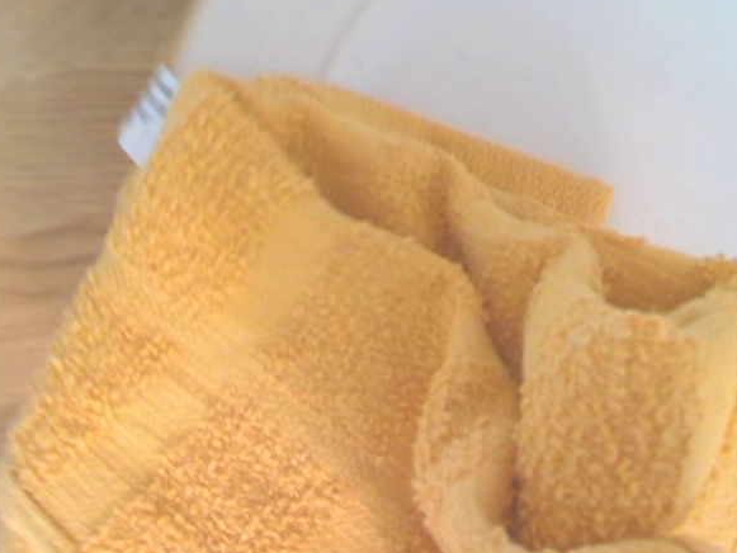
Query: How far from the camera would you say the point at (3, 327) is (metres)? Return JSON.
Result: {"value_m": 0.22}
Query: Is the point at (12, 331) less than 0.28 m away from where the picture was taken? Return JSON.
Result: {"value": true}
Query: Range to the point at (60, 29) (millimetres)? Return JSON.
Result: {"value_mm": 232}
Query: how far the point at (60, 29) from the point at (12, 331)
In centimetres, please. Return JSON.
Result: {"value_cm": 9}
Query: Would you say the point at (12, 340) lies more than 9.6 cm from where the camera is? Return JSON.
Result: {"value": true}
